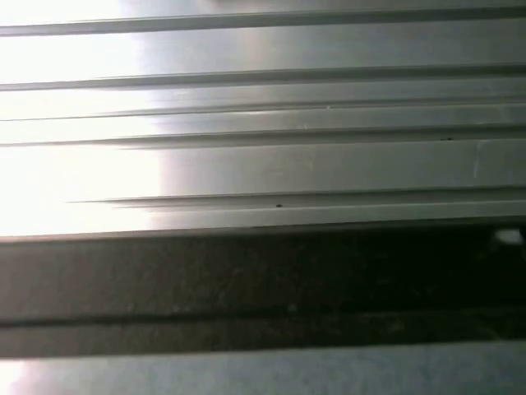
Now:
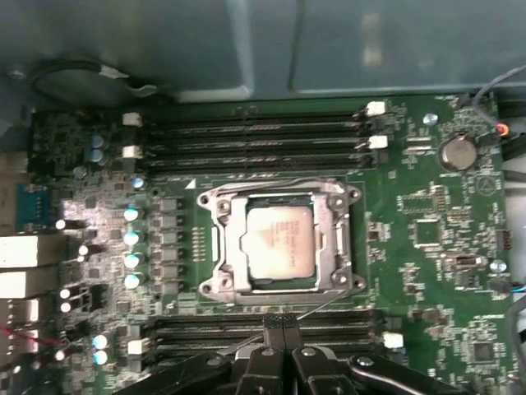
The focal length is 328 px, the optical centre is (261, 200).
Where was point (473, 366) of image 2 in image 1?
out of view
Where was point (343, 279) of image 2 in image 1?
out of view
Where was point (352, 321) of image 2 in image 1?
out of view
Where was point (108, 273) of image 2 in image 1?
out of view
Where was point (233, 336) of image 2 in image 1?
out of view
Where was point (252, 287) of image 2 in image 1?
out of view
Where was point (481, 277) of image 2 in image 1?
out of view
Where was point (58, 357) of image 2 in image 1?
out of view
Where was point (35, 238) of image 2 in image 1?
out of view
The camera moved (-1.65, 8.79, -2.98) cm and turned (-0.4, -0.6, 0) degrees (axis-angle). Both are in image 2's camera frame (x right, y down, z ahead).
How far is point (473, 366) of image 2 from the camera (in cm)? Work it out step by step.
Same point in image 1: out of view, so can't triangulate
Depth by eye ≈ 19.8 cm
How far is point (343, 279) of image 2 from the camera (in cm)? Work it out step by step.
Same point in image 1: out of view, so can't triangulate
Depth by eye ≈ 19.7 cm
